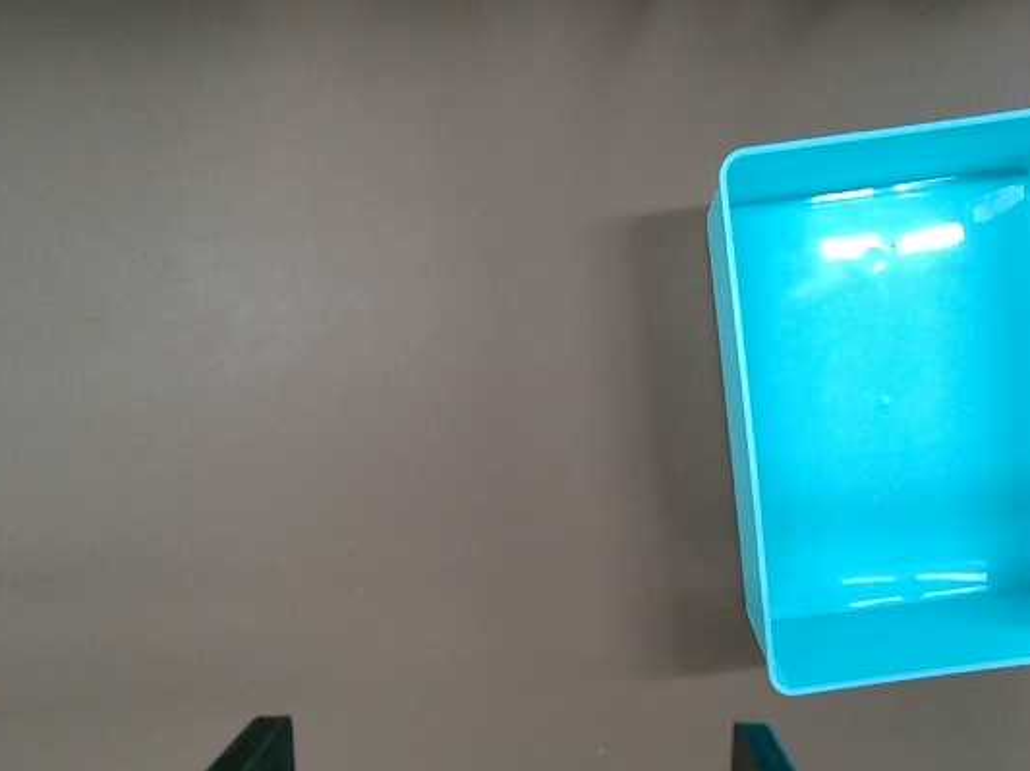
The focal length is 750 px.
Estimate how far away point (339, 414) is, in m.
0.530
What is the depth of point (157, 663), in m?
0.556
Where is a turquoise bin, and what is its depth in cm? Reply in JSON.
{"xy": [938, 387], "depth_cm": 52.5}
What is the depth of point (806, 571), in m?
0.544
